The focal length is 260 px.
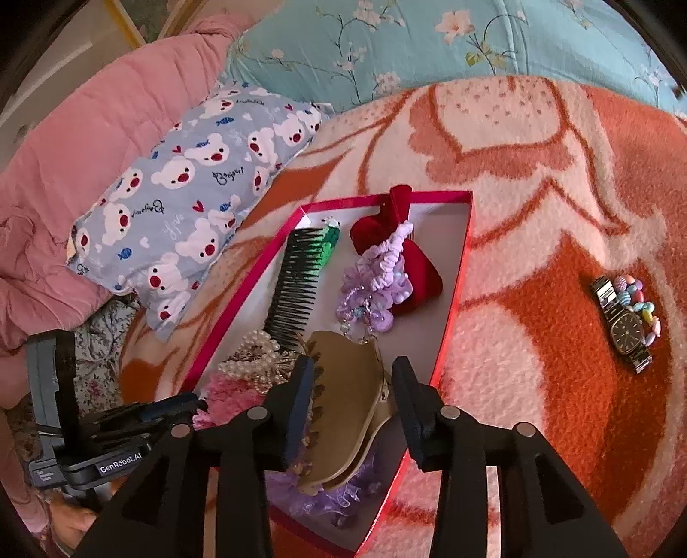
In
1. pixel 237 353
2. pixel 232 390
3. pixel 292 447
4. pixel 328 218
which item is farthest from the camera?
pixel 328 218

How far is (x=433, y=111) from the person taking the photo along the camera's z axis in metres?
0.326

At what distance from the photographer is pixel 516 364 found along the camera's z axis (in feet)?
0.459

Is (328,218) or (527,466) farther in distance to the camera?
(328,218)

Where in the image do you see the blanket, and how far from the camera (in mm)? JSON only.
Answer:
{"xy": [537, 180], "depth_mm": 209}

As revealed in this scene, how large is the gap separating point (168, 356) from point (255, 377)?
22.7 centimetres

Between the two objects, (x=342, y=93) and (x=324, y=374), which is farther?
(x=342, y=93)

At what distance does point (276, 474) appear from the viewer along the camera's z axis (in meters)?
0.127

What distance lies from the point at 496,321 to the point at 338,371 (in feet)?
0.364

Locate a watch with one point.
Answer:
[625, 329]

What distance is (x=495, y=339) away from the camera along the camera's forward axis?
0.511 ft

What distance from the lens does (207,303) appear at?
1.106 feet

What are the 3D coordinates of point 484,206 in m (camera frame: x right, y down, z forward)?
(0.133, -0.087, 0.225)

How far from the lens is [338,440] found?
0.114 m

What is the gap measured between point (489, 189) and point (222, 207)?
0.382 metres

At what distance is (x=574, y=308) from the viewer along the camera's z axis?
140mm

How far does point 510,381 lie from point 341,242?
0.209 meters

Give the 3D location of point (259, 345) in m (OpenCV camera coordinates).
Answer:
(-0.074, 0.042, 0.209)

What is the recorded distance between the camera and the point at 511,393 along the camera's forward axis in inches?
5.16
